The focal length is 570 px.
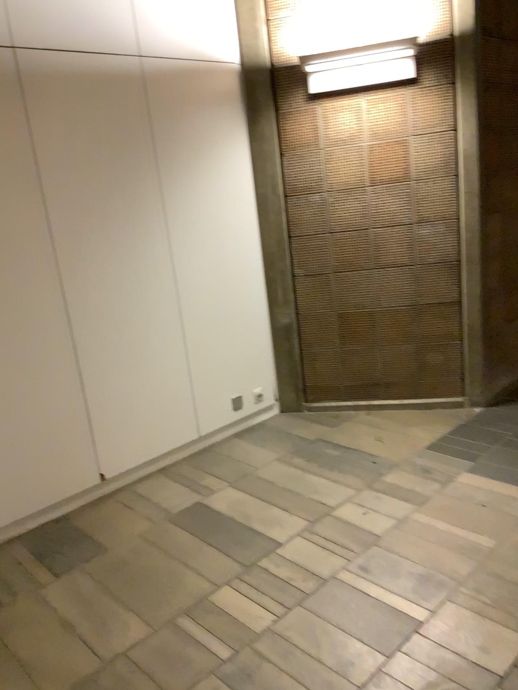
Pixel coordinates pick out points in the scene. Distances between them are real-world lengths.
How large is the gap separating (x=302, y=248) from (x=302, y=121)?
763 mm

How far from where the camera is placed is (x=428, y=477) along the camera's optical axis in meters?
2.91

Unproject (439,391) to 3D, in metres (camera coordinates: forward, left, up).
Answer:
(3.73, -1.18, -0.35)

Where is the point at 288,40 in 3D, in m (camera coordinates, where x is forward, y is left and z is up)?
(3.38, -0.18, 1.75)

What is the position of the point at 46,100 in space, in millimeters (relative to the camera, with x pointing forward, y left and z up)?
(2686, 991, 1112)

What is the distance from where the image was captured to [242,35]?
134 inches

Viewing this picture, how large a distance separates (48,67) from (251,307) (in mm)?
1738

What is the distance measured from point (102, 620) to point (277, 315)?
7.09ft

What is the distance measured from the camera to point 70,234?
2.84 m

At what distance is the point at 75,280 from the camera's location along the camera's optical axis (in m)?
2.89

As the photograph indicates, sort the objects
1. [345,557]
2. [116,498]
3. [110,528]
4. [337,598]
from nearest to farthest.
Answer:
1. [337,598]
2. [345,557]
3. [110,528]
4. [116,498]

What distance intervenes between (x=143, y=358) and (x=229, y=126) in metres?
1.49

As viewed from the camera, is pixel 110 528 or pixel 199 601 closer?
pixel 199 601

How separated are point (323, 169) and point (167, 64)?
1089 mm

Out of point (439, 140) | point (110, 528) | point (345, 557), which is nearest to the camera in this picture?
point (345, 557)

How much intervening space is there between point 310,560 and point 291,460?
3.08 ft

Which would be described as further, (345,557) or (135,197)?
(135,197)

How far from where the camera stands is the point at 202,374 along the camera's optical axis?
3.49 meters

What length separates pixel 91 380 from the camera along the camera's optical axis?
9.82ft

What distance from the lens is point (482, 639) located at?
1870mm

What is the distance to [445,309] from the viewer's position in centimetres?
360

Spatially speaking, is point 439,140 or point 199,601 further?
point 439,140

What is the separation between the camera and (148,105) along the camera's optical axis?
10.0 feet
